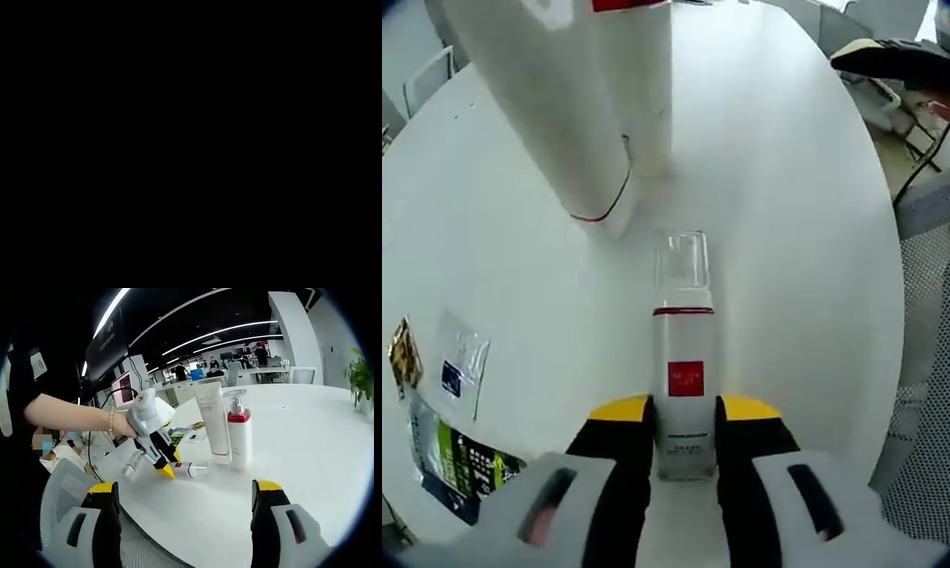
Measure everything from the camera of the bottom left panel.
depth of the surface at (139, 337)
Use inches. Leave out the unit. 118.5
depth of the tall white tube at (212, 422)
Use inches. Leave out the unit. 9.4
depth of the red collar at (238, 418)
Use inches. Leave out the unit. 7.5
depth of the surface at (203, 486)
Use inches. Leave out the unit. 9.4
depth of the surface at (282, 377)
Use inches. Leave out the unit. 88.3
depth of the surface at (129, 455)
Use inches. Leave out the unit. 18.5
